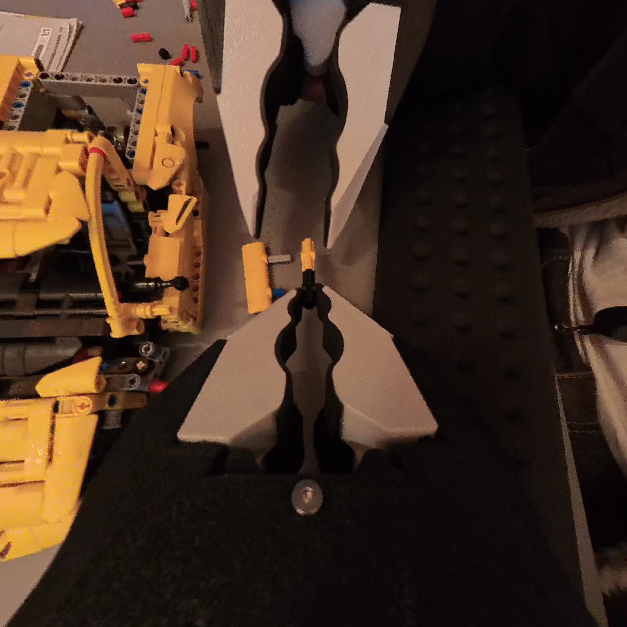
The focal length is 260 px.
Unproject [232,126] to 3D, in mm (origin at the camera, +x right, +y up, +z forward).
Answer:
(-38, 88, 123)

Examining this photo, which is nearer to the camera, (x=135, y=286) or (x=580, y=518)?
(x=135, y=286)

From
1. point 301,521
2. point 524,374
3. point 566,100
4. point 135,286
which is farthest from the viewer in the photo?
point 566,100

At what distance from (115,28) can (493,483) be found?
400mm

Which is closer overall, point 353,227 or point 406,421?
point 406,421

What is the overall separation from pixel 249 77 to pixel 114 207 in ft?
0.304

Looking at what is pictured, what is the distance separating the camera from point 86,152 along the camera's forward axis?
0.380 feet

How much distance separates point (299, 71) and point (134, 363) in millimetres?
179

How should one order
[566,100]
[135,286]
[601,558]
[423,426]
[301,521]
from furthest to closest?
[566,100] > [601,558] > [135,286] > [423,426] > [301,521]

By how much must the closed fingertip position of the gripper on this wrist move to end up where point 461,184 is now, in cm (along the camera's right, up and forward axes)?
(10.2, 7.4, 2.9)

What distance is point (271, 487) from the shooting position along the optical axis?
51 mm

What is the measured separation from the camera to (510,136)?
7.59 inches

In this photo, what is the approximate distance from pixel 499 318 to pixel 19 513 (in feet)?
0.776

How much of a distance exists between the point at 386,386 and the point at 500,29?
0.820 ft

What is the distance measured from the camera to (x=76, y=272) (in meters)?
0.125

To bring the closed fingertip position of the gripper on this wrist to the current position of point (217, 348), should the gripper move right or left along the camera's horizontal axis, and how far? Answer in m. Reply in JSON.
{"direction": "left", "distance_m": 0.033}

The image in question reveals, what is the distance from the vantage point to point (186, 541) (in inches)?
1.73

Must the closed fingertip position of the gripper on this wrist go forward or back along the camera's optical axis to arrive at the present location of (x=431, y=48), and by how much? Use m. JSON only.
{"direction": "forward", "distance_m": 0.026}

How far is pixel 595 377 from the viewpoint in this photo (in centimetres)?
18.8

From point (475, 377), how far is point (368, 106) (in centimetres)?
14.5

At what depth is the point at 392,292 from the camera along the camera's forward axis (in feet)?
0.534

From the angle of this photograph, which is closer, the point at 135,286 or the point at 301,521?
the point at 301,521

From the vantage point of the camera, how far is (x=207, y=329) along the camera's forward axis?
6.39 inches

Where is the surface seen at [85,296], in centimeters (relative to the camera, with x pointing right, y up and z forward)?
(-10.4, 0.8, 11.9)

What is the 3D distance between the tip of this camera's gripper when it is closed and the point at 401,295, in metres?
0.054

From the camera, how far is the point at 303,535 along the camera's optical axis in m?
0.045

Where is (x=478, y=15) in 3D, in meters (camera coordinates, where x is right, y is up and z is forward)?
(0.103, 0.187, 0.165)
